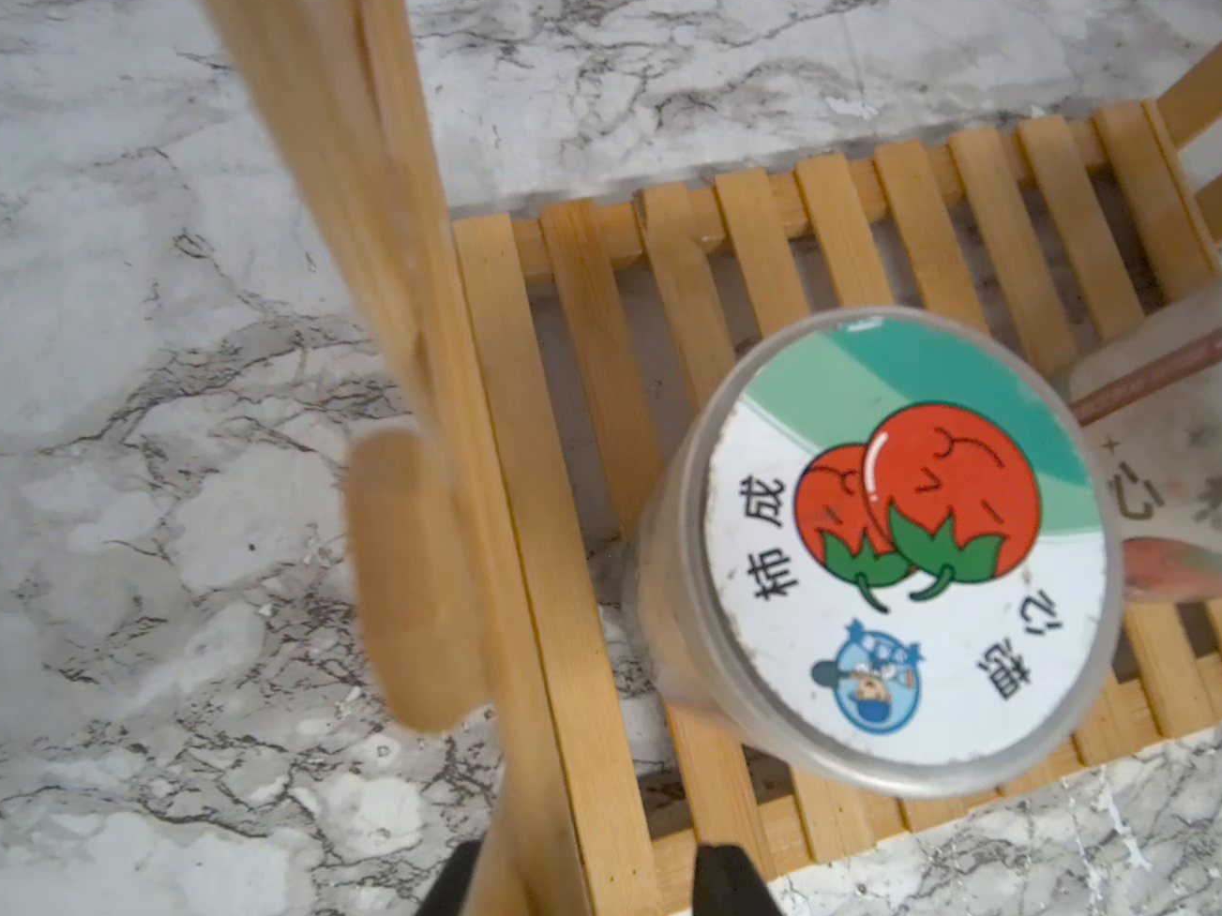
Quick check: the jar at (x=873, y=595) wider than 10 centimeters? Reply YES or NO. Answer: NO
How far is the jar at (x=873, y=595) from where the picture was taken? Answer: approximately 105 millimeters
